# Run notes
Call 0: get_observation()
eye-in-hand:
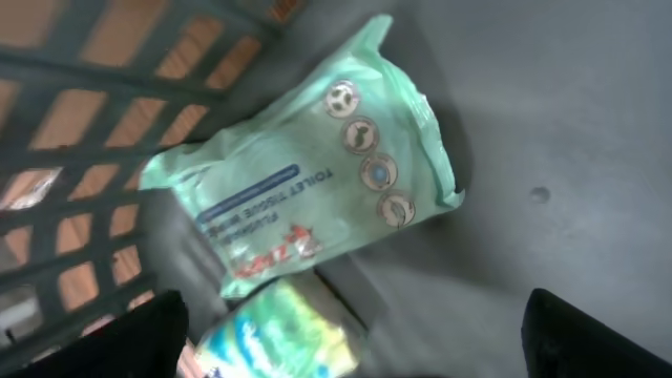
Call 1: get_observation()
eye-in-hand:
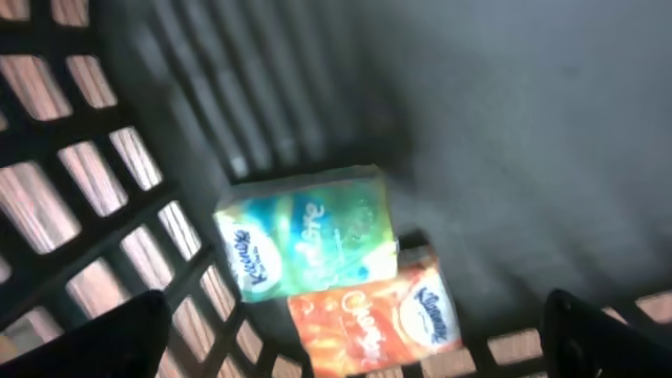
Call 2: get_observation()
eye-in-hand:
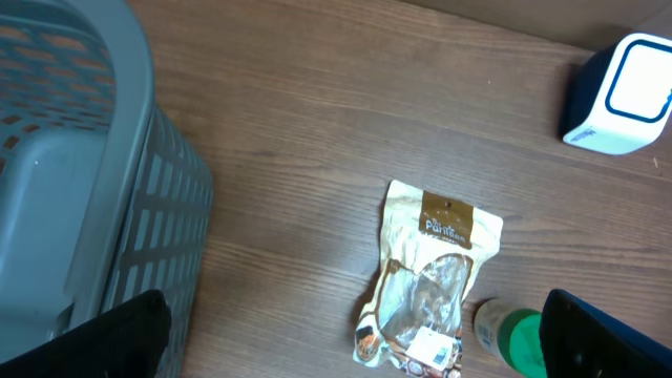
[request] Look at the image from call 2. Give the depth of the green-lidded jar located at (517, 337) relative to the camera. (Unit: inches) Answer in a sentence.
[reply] The estimated depth of the green-lidded jar located at (517, 337) from the camera is 13.5 in.
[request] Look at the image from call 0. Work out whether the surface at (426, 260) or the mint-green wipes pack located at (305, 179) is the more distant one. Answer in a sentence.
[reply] Of the surface at (426, 260) and the mint-green wipes pack located at (305, 179), the more remote from the camera is the surface at (426, 260).
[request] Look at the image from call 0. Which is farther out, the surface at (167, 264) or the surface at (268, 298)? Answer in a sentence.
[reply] Of the surface at (167, 264) and the surface at (268, 298), the more distant from the viewpoint is the surface at (167, 264).
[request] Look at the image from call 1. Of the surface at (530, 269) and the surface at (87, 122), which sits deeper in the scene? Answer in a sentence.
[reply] Of the surface at (530, 269) and the surface at (87, 122), the more remote from the camera is the surface at (530, 269).
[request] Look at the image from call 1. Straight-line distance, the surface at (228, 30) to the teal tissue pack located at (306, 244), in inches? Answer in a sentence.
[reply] The teal tissue pack located at (306, 244) lies at a distance from the surface at (228, 30) of about 3.7 in.
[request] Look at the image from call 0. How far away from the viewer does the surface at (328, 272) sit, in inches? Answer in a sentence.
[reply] From where the picture was taken, the surface at (328, 272) is about 6.6 in away.
